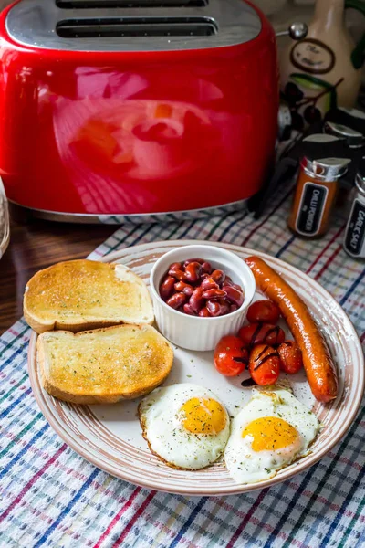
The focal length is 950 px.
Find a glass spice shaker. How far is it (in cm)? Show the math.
Position in the image: (316, 192)
Opposite edges: (304, 237), (330, 135)
Apparent span = √((330 - 304)² + (237 - 135)²) = 105 px
Actual span ≈ 10.1 cm
Distance from the camera = focal length × actual span / apparent span = 950 × 10.1 / 105 = 91.4 cm
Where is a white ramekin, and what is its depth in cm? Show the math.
Position in the image: (196, 324)
Opposite edges: (180, 346), (223, 248)
Apparent span = √((223 - 180)² + (346 - 248)²) = 107 px
Actual span ≈ 9.0 cm
Distance from the camera = focal length × actual span / apparent span = 950 × 9.0 / 107 = 79.9 cm
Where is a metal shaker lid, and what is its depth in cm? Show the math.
Position in the image: (324, 163)
Opposite edges: (308, 135), (335, 180)
Apparent span = √((335 - 308)² + (180 - 135)²) = 52 px
Actual span ≈ 4.9 cm
Distance from the camera = focal length × actual span / apparent span = 950 × 4.9 / 52 = 89.5 cm
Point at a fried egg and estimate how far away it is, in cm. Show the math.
Position in the image: (268, 435)
Opposite edges: (232, 477), (298, 401)
Apparent span = √((298 - 232)² + (477 - 401)²) = 101 px
Actual span ≈ 7.7 cm
Distance from the camera = focal length × actual span / apparent span = 950 × 7.7 / 101 = 72.4 cm
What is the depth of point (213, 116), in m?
0.851
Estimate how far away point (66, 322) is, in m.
0.796
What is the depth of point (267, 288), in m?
0.840
